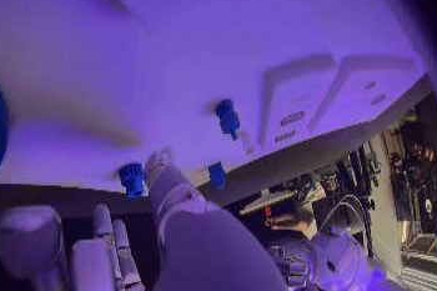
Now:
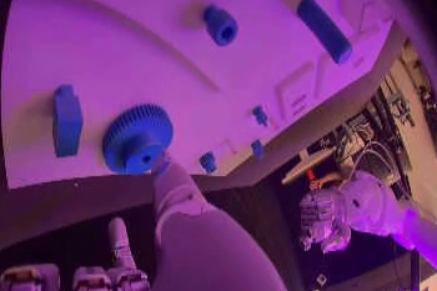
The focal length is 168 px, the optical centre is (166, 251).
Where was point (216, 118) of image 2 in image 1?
[140, 96]
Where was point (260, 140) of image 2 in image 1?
[222, 164]
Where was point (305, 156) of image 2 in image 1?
[265, 194]
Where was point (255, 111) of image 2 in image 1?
[222, 106]
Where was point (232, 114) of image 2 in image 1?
[177, 98]
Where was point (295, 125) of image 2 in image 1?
[270, 157]
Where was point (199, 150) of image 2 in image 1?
[116, 156]
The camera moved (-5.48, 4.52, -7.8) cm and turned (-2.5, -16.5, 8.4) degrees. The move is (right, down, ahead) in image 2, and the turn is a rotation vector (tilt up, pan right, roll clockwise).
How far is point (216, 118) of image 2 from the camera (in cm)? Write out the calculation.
In image 1: (140, 96)
Lens distortion: too large to triangulate
Depth by eye ≈ 15.0 cm
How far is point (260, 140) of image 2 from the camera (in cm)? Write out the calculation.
In image 1: (222, 164)
Lens distortion: too large to triangulate
Depth by eye ≈ 25.3 cm
